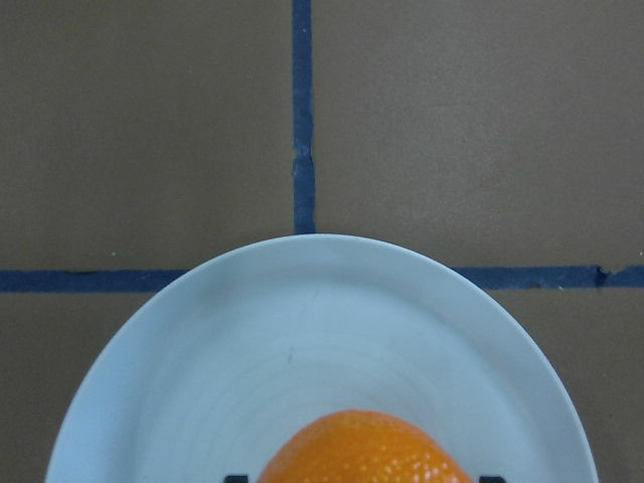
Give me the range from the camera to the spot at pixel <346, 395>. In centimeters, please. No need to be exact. Approx. 18 cm
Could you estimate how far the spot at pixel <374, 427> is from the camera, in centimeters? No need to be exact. Approx. 16 cm
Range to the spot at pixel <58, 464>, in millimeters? Approx. 159 mm
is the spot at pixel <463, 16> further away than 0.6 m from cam No
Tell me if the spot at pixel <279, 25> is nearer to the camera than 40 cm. Yes
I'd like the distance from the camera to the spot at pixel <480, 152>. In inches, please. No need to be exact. Approx. 8 in
